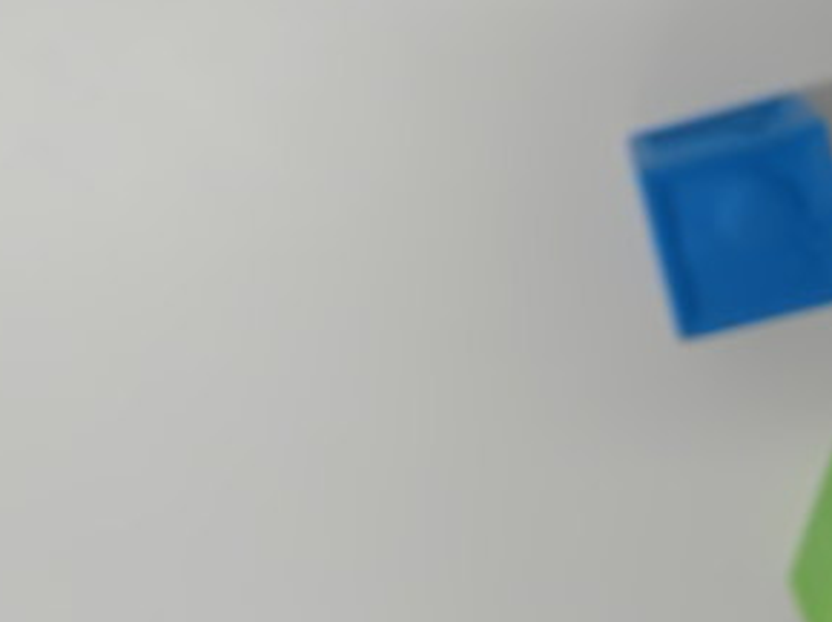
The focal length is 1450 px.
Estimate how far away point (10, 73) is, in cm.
45.7
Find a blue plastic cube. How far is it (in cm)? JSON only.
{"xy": [741, 184], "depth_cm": 41.0}
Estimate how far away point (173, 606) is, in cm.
49.4
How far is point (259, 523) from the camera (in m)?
0.49
